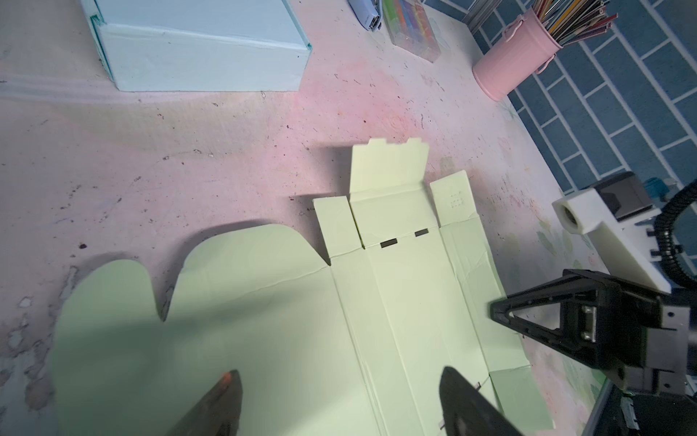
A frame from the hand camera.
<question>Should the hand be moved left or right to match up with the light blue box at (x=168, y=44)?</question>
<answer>Left.</answer>
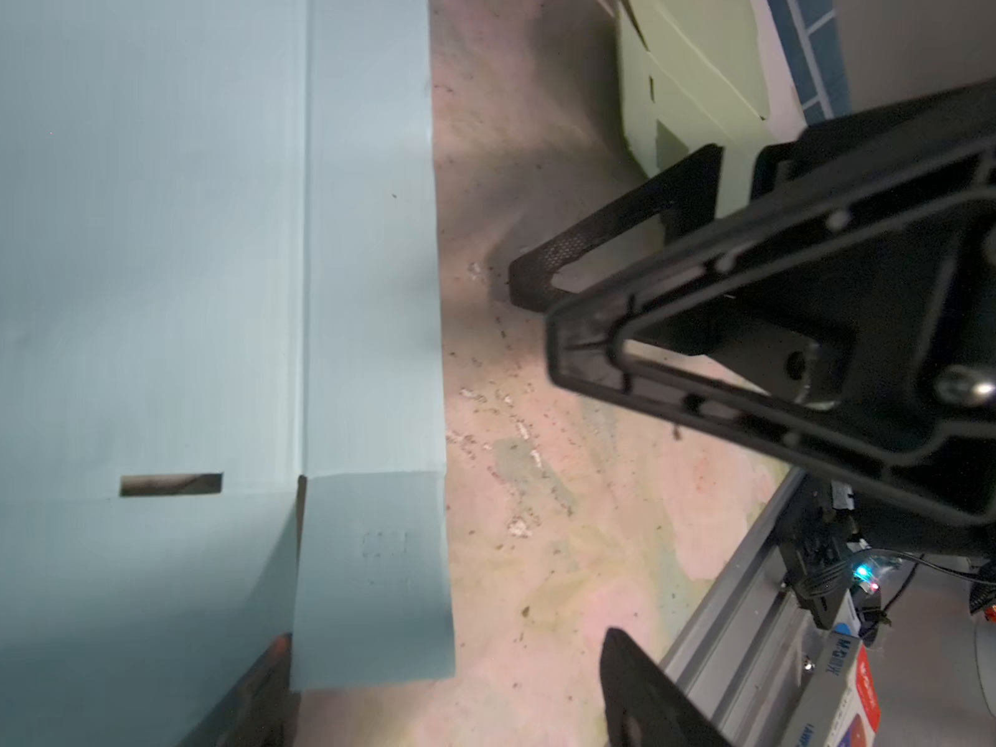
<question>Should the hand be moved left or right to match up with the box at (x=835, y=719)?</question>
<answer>Right.</answer>
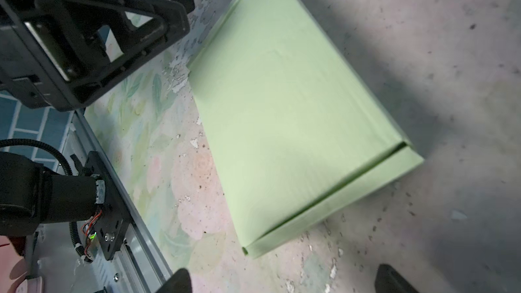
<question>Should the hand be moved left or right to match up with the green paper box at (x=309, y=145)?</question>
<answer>Right.</answer>
